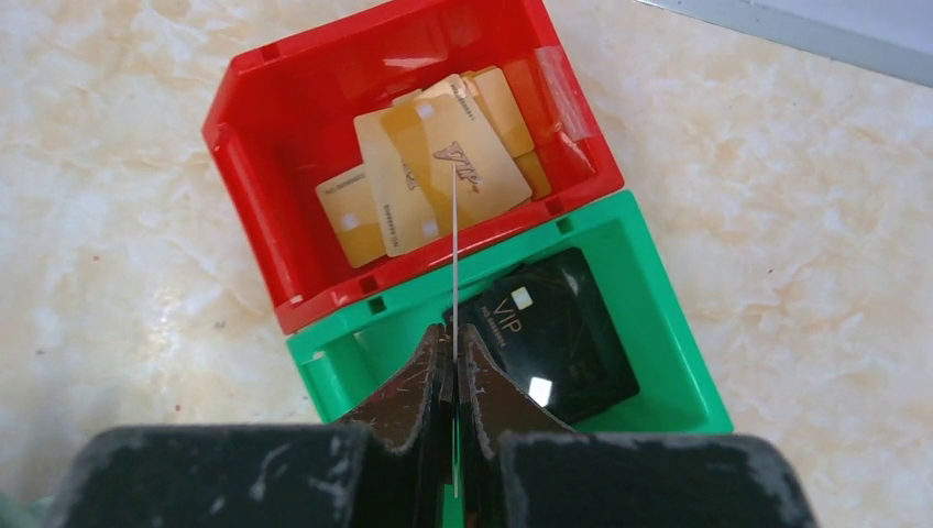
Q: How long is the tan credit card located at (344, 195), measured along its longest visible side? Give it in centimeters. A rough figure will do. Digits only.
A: 5
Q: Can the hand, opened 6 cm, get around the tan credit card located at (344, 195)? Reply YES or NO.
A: YES
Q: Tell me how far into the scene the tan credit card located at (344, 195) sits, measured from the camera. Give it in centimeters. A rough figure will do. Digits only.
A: 28
